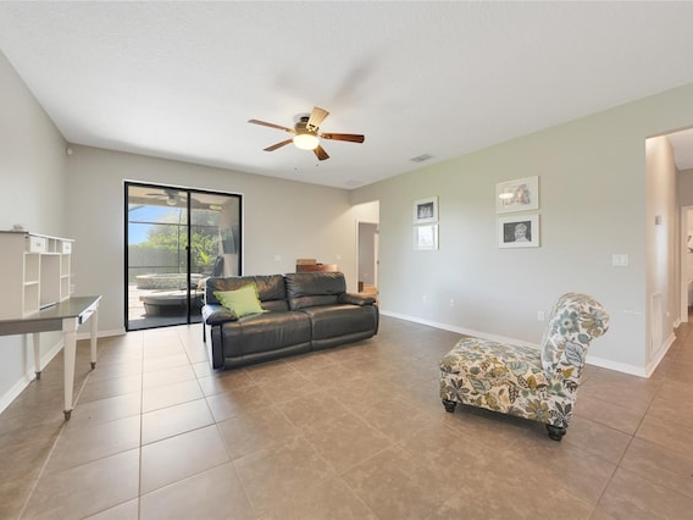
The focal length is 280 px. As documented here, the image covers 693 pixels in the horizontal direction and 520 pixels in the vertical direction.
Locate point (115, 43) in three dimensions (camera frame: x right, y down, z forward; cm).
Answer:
(-170, -159, 206)

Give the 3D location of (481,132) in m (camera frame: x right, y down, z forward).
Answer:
(1.70, -1.61, 3.61)

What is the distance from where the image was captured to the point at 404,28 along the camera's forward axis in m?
1.95

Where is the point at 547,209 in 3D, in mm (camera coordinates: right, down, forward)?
(2446, -619, 3497)

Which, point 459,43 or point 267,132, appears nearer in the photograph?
point 459,43

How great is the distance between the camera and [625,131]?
2918 millimetres

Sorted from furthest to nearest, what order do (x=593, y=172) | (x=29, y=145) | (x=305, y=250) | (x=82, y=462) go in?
1. (x=305, y=250)
2. (x=593, y=172)
3. (x=29, y=145)
4. (x=82, y=462)

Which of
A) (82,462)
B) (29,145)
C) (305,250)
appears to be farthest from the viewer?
(305,250)

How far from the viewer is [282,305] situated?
389 cm

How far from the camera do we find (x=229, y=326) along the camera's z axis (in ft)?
9.35

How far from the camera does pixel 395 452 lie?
67.8 inches

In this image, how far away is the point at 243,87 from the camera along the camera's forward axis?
2.60m

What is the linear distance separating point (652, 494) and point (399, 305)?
4102 mm

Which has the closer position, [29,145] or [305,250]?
[29,145]

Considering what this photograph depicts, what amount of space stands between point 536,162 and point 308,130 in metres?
2.86

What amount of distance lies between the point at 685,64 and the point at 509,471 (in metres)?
3.39

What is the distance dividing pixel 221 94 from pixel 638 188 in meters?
4.21

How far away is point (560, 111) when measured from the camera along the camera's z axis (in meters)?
3.08

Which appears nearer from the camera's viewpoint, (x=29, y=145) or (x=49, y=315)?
(x=49, y=315)

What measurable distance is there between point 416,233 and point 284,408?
3.78 meters

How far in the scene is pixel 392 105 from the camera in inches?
117

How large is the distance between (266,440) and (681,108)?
4.45 m

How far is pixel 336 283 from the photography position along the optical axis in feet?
13.9
